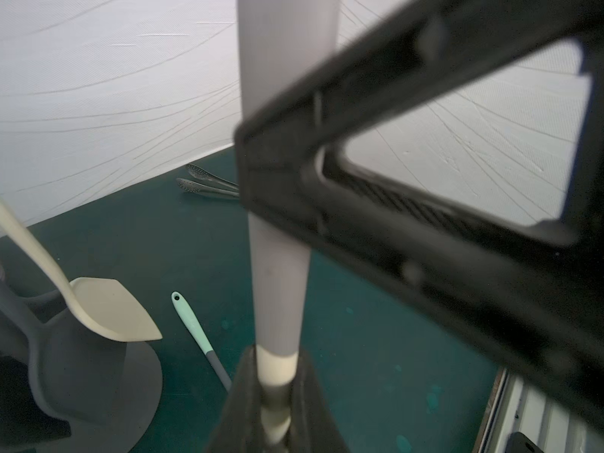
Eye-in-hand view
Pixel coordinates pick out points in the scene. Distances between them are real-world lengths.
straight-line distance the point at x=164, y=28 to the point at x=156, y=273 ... 41.0 cm
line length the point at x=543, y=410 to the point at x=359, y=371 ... 26.8 cm
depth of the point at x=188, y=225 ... 49.4 cm
